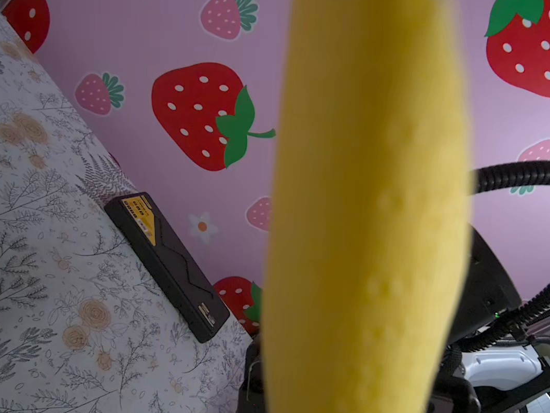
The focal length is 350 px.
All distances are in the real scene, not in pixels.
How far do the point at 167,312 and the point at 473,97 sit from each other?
0.584 m

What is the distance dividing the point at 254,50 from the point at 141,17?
19.6 centimetres

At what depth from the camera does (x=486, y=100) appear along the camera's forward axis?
0.567m

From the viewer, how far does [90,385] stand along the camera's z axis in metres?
0.372

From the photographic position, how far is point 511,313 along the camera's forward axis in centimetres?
17.7

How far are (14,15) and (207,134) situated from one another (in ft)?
1.205

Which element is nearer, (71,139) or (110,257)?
(110,257)

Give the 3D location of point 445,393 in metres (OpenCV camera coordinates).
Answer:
(0.074, 0.075, 0.135)

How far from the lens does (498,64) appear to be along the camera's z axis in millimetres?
553

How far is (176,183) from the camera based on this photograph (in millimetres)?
706

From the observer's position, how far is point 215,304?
602 mm

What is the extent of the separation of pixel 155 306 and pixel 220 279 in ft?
0.740

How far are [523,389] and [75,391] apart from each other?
49.7 cm

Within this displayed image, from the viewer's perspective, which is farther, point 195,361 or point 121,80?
point 121,80

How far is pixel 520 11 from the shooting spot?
20.97 inches

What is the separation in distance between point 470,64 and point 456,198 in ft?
2.004

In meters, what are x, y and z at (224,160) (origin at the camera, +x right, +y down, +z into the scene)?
(-0.090, -0.075, 0.678)

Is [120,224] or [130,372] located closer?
[130,372]

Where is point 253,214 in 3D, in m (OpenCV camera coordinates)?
(-0.039, 0.018, 0.691)

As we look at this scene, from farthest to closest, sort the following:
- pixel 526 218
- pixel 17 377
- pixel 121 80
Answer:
pixel 121 80, pixel 526 218, pixel 17 377

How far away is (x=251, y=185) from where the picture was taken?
679 mm

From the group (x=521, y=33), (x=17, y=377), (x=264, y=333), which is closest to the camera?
(x=264, y=333)

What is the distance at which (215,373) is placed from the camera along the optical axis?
21.19 inches
